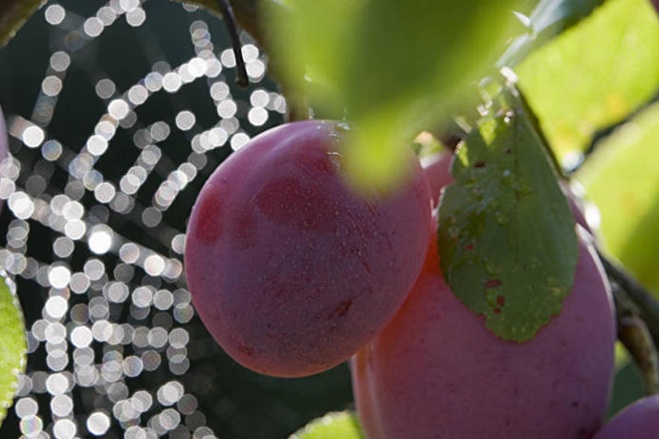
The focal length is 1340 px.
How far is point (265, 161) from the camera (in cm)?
20.9
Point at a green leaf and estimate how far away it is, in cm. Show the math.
Location: (507, 227)
Edges: (505, 91), (516, 340)
Size in pixels = √((516 - 505)² + (340 - 91)²) = 249 px
Actual size ≈ 4.2 cm
Distance = focal length · actual size / size in pixels = 1340 · 4.2 / 249 = 22.6 cm
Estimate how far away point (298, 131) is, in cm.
21.3
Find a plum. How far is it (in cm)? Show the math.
Location: (300, 252)
Edges: (230, 354), (413, 161)
Size in pixels = √((413 - 230)² + (354 - 161)²) = 266 px
Actual size ≈ 4.2 cm
Distance = focal length · actual size / size in pixels = 1340 · 4.2 / 266 = 21.2 cm
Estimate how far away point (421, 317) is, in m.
0.236
